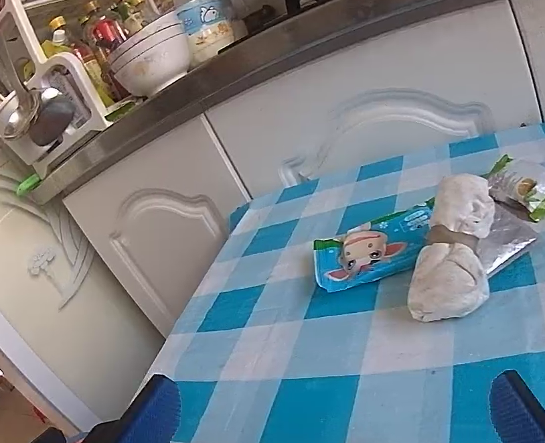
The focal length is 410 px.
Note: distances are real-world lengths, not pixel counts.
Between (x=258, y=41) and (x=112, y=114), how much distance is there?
0.920ft

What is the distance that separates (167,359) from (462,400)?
0.842 feet

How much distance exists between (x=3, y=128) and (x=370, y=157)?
614 mm

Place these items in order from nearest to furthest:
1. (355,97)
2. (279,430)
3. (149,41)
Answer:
(279,430) < (355,97) < (149,41)

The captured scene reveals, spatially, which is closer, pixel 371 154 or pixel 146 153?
pixel 371 154

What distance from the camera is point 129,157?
642 millimetres

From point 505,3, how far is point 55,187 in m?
0.777

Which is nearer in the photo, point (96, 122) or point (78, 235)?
point (96, 122)

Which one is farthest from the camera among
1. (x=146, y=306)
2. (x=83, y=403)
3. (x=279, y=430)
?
(x=146, y=306)

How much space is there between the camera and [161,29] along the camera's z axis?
0.547 m

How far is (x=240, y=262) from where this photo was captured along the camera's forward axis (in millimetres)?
442

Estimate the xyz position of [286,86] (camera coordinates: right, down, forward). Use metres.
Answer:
(0.014, -0.169, 0.496)

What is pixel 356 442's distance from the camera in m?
0.193

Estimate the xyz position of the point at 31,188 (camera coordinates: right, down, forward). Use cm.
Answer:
(-48.9, -7.7, 73.1)

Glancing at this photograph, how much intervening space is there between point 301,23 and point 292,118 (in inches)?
5.19

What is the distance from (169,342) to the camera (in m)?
0.372

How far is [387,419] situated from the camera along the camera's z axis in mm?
196

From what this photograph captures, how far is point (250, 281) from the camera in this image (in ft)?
1.296

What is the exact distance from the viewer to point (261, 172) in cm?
57.8

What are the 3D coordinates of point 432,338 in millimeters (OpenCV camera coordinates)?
(96, 70, 229)

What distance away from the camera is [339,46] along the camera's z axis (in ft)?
1.463

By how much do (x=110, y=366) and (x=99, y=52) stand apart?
65.9 cm

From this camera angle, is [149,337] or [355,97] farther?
[149,337]
